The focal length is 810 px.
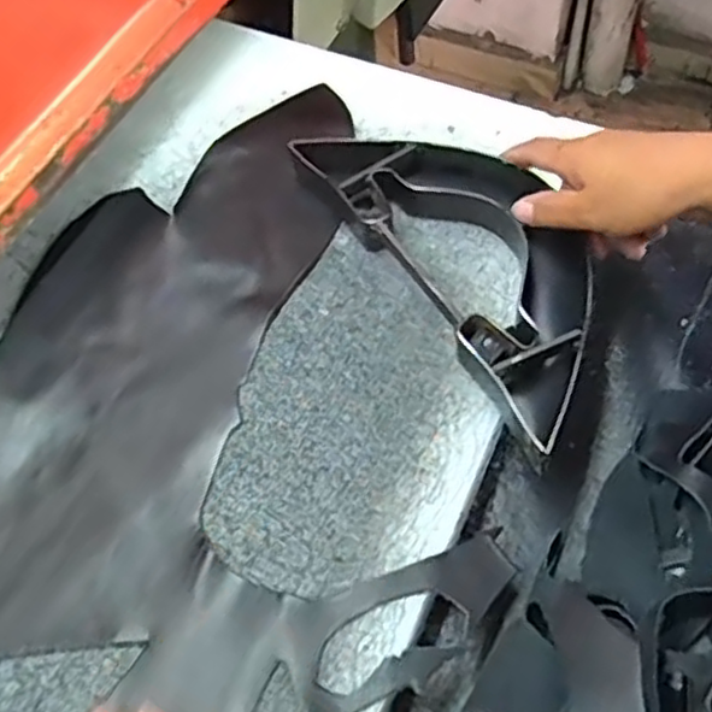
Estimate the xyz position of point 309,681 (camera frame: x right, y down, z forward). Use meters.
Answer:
(-0.020, 0.152, 0.413)

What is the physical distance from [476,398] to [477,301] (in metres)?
0.07

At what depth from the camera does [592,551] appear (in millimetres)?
440

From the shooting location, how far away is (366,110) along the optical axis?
1.959ft

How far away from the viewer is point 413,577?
428mm

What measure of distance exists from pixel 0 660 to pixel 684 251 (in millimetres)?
458

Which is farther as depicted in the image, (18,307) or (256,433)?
(18,307)

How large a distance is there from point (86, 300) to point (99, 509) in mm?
137

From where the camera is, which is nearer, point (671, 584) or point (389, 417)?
point (671, 584)

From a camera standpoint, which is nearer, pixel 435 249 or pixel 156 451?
pixel 156 451

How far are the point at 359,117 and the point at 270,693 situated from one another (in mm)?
384

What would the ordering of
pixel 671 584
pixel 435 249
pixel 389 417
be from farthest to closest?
pixel 435 249 → pixel 389 417 → pixel 671 584

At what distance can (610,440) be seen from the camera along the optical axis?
0.49 m

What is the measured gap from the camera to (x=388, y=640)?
41.9cm

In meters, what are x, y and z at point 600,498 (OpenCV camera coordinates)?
(0.138, 0.079, 0.455)

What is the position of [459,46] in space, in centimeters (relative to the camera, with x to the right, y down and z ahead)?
(26.1, -78.9, 198.0)

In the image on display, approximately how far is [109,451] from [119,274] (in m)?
0.12

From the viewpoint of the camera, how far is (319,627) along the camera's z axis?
0.42m

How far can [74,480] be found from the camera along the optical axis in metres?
0.47

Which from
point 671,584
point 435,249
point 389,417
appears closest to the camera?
point 671,584

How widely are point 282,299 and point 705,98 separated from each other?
1.87 meters

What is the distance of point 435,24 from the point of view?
6.350 feet

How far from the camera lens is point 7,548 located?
0.46m
